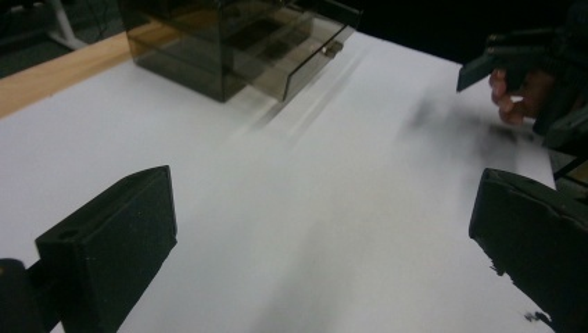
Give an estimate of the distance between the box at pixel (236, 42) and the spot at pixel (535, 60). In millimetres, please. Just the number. 289
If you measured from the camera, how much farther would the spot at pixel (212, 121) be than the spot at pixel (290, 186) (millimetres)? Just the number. 45
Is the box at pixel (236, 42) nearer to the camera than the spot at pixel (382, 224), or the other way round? spot at pixel (382, 224)
